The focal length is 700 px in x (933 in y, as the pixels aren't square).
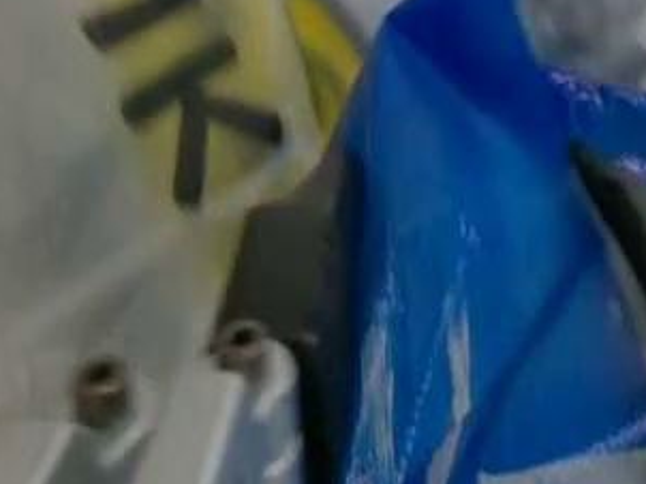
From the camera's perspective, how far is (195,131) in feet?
0.672

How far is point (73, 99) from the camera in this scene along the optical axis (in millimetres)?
218

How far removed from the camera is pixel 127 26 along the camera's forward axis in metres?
0.209

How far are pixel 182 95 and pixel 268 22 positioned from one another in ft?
0.102

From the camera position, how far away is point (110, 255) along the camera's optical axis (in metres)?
0.218

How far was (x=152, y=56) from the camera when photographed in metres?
0.207

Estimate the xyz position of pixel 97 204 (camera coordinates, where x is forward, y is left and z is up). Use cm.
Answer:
(21.8, 6.8, 0.9)

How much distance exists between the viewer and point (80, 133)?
0.217 metres

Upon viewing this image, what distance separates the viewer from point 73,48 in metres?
0.217

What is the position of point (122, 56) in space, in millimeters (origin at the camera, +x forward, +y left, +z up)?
(210, 59, 41)

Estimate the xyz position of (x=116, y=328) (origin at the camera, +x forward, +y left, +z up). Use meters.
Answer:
(0.220, 0.062, -0.019)

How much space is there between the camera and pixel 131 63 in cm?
21.0

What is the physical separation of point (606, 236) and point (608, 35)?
6.1 centimetres

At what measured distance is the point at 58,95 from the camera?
0.720 ft

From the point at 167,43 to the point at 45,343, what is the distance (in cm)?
8.0
